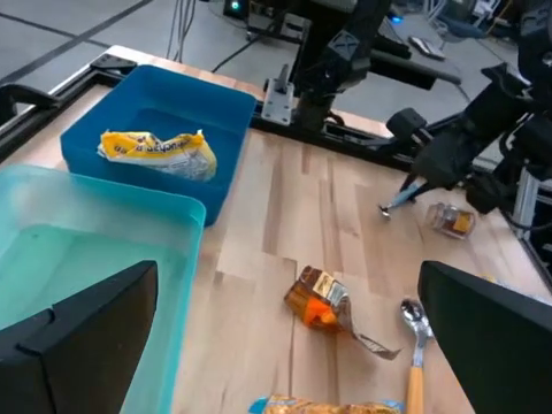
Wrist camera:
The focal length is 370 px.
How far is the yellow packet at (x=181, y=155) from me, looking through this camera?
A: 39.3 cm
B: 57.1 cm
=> A
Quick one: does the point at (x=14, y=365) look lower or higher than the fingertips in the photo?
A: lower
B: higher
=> A
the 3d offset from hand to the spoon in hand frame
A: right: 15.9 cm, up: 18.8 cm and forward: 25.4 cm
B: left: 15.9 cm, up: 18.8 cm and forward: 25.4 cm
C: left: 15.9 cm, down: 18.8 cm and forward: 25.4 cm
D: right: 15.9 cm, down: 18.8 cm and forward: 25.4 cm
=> D
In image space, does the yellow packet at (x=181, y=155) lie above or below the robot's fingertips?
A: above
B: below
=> A
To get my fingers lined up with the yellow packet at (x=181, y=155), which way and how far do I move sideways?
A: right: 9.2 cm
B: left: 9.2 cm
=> B
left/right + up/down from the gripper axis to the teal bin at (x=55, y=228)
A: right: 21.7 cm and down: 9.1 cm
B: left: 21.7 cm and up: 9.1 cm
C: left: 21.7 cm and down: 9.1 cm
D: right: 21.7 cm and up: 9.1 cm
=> C
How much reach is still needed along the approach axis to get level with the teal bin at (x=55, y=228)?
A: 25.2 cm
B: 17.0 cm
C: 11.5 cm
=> A
